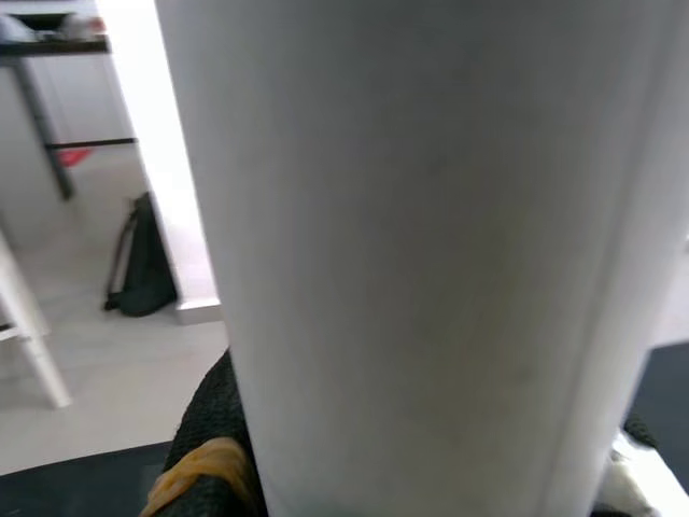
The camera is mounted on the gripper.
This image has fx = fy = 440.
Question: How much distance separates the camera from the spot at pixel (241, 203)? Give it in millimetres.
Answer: Approx. 49 millimetres

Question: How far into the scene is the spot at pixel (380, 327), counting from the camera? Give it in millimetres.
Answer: Approx. 50 millimetres

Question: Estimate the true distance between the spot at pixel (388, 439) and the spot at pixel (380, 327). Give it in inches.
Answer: Approx. 0.7 inches

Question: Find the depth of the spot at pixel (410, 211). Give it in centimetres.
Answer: Approx. 4.4 centimetres

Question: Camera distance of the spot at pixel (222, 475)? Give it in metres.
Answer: Approx. 0.061 metres

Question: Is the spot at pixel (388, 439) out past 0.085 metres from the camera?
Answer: No

